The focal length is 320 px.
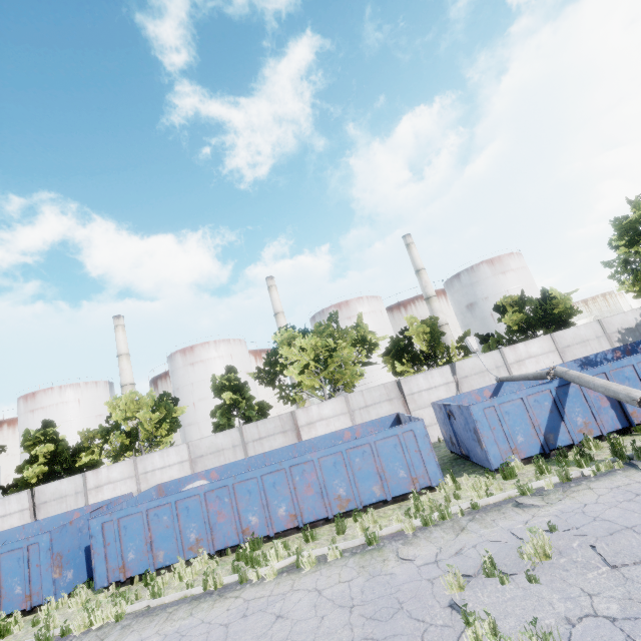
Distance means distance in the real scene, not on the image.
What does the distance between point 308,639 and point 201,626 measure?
2.91 metres

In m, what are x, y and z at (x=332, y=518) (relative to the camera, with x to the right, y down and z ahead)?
(0.38, 6.51, 10.55)

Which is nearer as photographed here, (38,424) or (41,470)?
(41,470)

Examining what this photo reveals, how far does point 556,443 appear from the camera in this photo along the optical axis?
1051cm

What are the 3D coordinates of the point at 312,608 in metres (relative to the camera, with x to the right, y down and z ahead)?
(-0.15, 5.81, 6.46)

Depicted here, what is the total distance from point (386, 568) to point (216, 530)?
6085mm

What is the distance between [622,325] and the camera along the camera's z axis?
59.8ft

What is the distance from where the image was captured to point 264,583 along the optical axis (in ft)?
26.2

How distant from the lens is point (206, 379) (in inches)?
1906

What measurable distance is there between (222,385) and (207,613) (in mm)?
17147

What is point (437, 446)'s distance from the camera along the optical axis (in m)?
16.4

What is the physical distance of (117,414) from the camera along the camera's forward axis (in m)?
20.7

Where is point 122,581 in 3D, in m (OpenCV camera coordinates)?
(-6.33, 8.34, 10.25)

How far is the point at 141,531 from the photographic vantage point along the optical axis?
34.8 ft

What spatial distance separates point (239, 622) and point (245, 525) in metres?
3.87

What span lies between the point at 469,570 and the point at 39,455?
89.9 ft

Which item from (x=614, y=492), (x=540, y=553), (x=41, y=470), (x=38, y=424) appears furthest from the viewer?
(x=38, y=424)

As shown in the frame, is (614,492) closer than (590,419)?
Yes

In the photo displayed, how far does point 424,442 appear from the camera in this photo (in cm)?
1076

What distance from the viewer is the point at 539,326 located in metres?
20.4

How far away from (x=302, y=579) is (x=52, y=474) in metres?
22.0

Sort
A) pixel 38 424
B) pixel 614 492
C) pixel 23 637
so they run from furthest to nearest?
pixel 38 424 → pixel 23 637 → pixel 614 492

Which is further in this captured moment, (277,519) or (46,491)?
(46,491)
